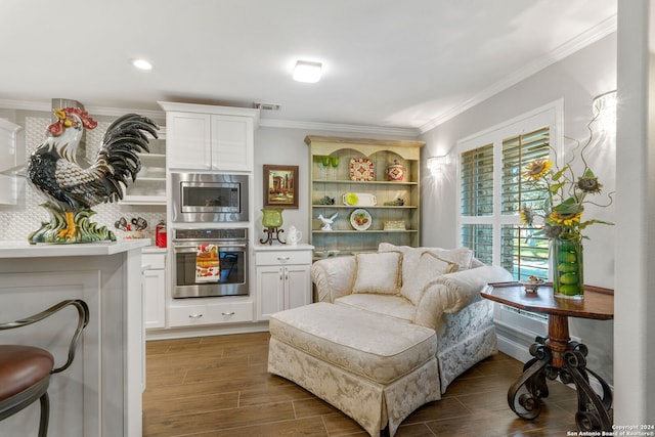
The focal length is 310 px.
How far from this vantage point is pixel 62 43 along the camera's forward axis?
2215 millimetres

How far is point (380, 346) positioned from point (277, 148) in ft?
9.29

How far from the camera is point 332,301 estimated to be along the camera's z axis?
9.15 ft

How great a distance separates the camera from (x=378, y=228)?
4215mm

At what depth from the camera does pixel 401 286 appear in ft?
9.29

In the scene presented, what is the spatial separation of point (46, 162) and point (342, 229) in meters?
3.17

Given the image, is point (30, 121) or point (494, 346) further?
point (30, 121)

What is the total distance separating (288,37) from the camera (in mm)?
2168

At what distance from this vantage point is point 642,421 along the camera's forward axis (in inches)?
46.4

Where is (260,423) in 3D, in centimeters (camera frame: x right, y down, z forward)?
(-39, 120, 181)

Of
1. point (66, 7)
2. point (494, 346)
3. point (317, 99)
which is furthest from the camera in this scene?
point (317, 99)

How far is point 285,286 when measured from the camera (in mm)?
3377

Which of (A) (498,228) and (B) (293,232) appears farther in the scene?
(B) (293,232)

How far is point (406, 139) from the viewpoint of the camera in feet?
14.2

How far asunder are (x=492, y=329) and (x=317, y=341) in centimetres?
164

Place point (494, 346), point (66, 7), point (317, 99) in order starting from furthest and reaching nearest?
point (317, 99), point (494, 346), point (66, 7)

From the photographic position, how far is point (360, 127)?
412 cm

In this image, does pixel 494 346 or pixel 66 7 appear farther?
pixel 494 346

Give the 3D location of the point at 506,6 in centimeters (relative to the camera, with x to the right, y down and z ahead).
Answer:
(106, -126, 184)

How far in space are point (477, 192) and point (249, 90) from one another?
8.29ft

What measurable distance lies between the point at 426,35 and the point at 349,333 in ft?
6.81

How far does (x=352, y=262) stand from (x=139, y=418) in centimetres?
199

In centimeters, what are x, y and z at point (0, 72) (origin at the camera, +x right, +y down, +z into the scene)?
(-275, -123, 260)
